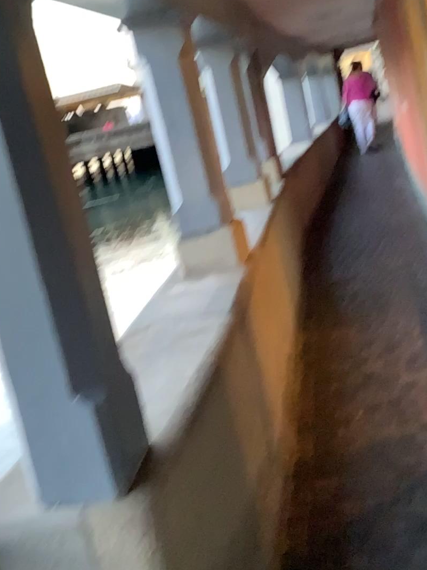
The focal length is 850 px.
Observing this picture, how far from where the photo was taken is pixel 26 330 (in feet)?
5.59

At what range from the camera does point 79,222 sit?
5.57ft

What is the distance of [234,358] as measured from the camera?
2558 millimetres

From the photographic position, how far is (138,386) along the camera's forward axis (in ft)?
7.46

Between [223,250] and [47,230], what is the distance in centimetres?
206

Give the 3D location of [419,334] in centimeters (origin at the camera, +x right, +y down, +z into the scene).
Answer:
(103, 25, 429)

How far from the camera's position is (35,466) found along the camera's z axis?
1.80 metres

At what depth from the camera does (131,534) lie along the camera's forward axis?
1.74 meters

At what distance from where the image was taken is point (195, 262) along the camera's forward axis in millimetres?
3629

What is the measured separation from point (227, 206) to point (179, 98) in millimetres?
513

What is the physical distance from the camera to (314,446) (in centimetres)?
338

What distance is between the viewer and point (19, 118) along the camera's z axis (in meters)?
1.60

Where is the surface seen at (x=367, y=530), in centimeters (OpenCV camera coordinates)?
(49, 78, 272)

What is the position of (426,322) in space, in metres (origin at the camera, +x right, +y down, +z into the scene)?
(1.11, 0.20, 4.45)
